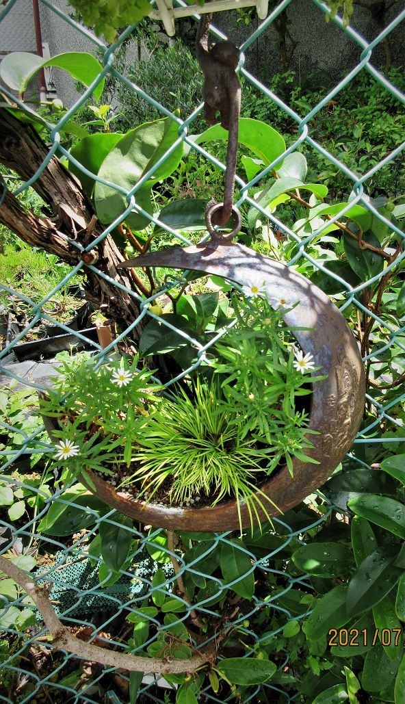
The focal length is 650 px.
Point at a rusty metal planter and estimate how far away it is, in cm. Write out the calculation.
Pixel: (326, 393)
Endpoints: (236, 529), (295, 272)
Size in pixels = √((295 - 236)² + (529 - 272)²) = 264 px
Real size ≈ 16.4 cm
Distance = focal length × real size / size in pixels = 650 × 16.4 / 264 = 40.4 cm
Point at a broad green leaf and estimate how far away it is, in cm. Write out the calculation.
Pixel: (135, 168)
Endpoints: (101, 222), (169, 119)
Size in pixels = √((169 - 101)² + (222 - 119)²) = 123 px
Real size ≈ 7.5 cm
Distance = focal length × real size / size in pixels = 650 × 7.5 / 123 = 39.6 cm
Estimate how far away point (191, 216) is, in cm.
42.6
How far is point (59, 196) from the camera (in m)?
0.404
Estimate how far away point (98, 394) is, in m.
0.400
